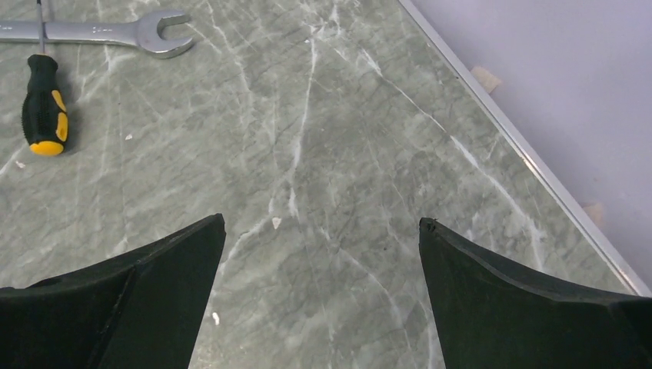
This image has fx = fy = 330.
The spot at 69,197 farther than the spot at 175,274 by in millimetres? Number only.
134
